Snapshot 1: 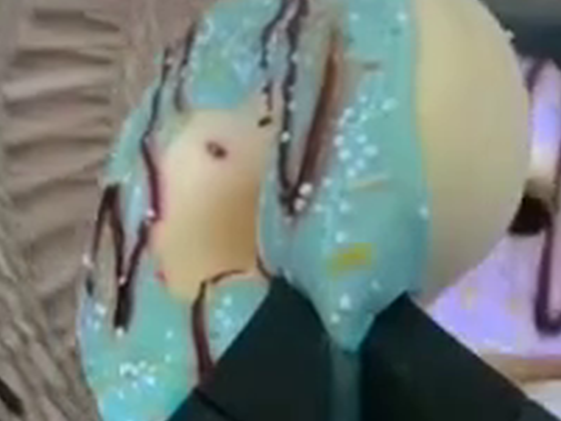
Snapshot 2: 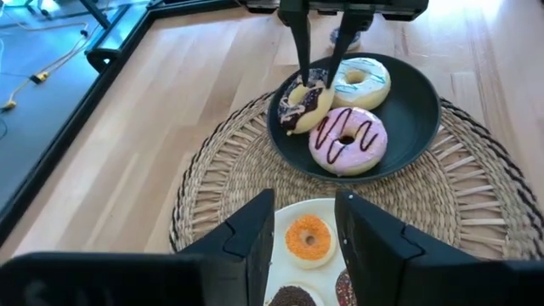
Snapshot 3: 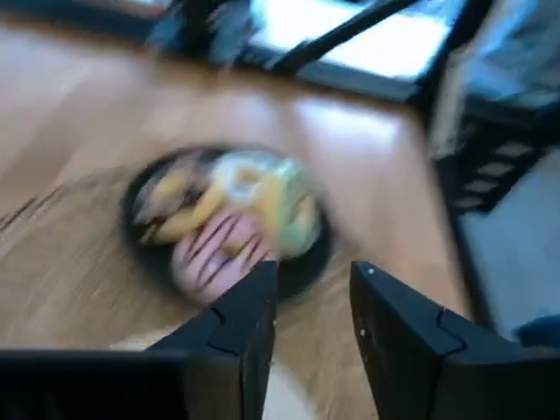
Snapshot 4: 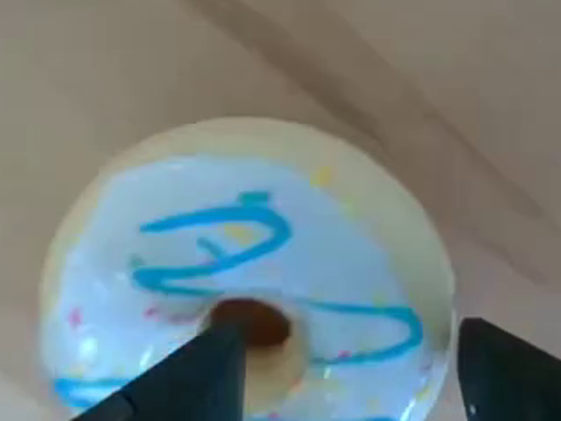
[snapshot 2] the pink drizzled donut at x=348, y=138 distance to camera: 31 cm
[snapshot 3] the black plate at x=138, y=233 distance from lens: 31 cm
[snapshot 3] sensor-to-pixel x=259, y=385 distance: 7 cm
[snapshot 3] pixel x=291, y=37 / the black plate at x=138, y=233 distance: 47 cm
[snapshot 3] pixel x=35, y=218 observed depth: 33 cm
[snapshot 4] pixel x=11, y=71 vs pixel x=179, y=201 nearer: pixel x=179, y=201
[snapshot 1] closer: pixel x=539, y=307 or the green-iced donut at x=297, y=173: the green-iced donut at x=297, y=173
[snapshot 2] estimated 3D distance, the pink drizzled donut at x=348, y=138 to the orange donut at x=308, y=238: 12 cm
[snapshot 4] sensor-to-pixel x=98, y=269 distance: 11 cm
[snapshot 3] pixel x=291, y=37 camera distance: 64 cm
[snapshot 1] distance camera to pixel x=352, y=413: 10 cm
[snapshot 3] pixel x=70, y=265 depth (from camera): 31 cm
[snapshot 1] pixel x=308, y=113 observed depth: 11 cm
